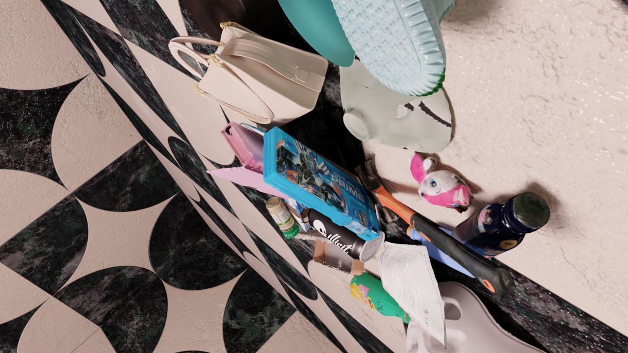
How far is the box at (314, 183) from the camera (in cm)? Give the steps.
Edge pixels: (263, 149), (379, 225)
Physical span ≈ 22.3 cm
Span in pixels = sqrt((379 - 263)^2 + (225 - 149)^2) = 139 px
Focal length ≈ 450 px
Distance from the camera = focal length * physical span / span in pixels = 450 * 22.3 / 139 = 72.2 cm
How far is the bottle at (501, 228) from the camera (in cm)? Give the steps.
Edge pixels: (470, 248), (541, 197)
Physical span ≈ 10.3 cm
Span in pixels = sqrt((541 - 470)^2 + (248 - 197)^2) = 87 px
Distance from the camera = focal length * physical span / span in pixels = 450 * 10.3 / 87 = 53.3 cm
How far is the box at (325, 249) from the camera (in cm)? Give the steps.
Edge pixels: (297, 234), (359, 275)
Physical span ≈ 17.6 cm
Span in pixels = sqrt((359 - 297)^2 + (275 - 234)^2) = 74 px
Distance from the camera = focal length * physical span / span in pixels = 450 * 17.6 / 74 = 107.0 cm
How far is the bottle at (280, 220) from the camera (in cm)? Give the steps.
Edge pixels: (270, 197), (295, 236)
Physical span ≈ 10.9 cm
Span in pixels = sqrt((295 - 270)^2 + (236 - 197)^2) = 46 px
Distance from the camera = focal length * physical span / span in pixels = 450 * 10.9 / 46 = 106.6 cm
